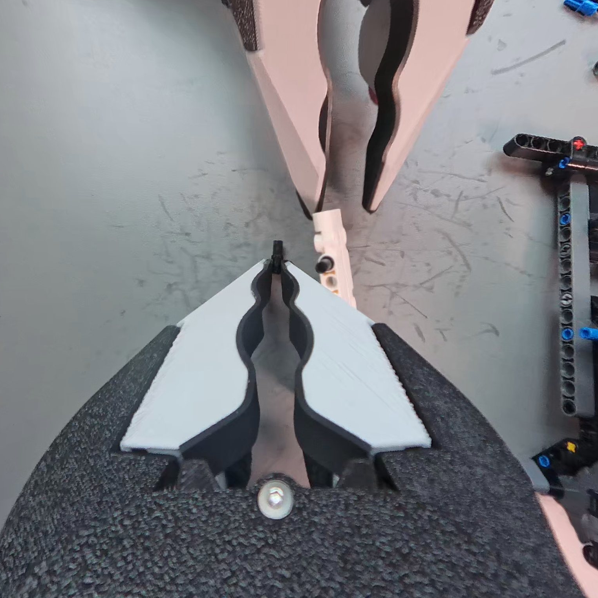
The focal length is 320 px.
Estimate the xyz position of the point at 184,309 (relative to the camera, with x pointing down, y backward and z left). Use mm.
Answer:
(5, -150, 56)

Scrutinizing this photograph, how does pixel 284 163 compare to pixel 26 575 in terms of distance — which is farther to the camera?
pixel 284 163

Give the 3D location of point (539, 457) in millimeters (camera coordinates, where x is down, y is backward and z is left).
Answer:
(74, -155, -111)

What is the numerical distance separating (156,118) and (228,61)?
4.7 centimetres

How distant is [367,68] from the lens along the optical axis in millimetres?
140

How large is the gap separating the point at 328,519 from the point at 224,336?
53 millimetres

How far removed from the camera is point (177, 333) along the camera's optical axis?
90 mm

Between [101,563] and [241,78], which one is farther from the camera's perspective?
[241,78]

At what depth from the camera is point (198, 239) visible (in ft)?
0.500

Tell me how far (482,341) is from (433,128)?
0.364 ft

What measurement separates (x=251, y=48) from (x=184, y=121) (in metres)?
0.075

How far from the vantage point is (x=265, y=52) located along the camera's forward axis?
0.095 m

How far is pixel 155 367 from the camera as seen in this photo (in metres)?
0.079

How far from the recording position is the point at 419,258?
0.534 feet

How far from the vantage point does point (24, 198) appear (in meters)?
0.144

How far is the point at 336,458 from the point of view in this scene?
0.071 meters

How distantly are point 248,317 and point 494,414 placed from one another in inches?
5.41

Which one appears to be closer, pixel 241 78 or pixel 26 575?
pixel 26 575

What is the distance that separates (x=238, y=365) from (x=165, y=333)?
0.027 metres

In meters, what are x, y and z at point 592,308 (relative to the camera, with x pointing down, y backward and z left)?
(0.004, -0.151, -0.131)

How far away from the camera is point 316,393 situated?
0.075 metres
